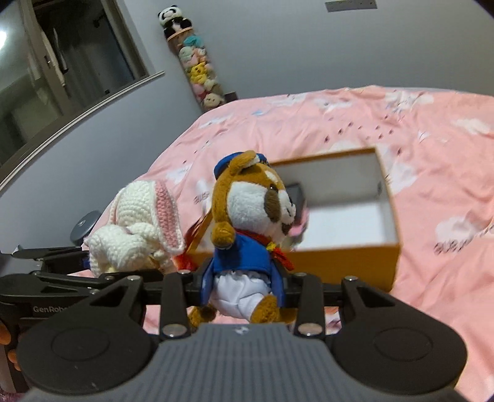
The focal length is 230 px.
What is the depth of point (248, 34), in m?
1.629
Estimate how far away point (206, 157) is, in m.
0.608
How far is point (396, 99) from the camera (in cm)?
66.8
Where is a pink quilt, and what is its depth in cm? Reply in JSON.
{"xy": [434, 140], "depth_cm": 42.1}
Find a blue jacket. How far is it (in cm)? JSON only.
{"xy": [247, 254], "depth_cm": 11.9}
